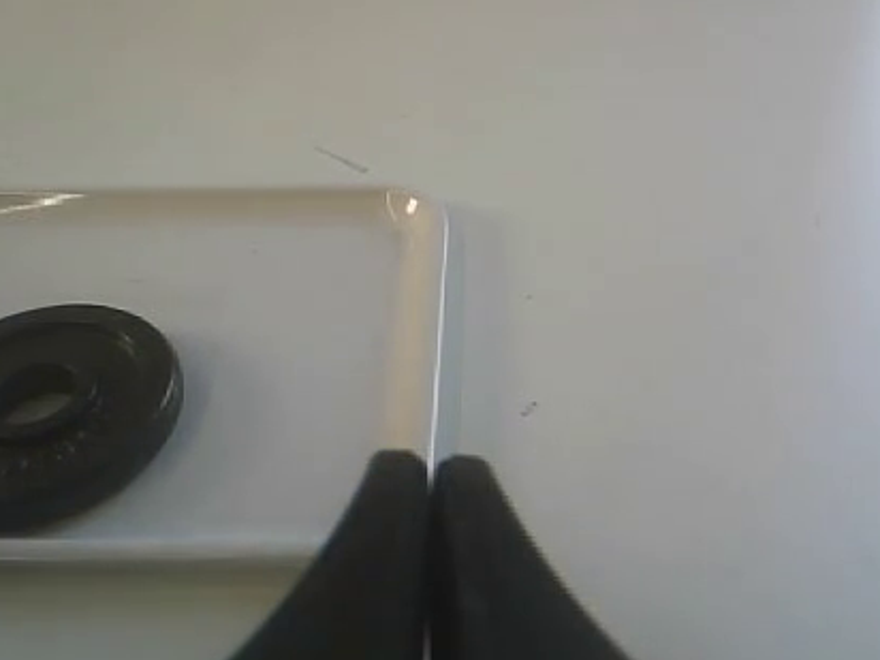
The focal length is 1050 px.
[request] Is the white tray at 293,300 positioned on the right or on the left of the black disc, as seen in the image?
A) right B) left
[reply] A)
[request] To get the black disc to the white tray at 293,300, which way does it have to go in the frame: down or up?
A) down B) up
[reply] B)
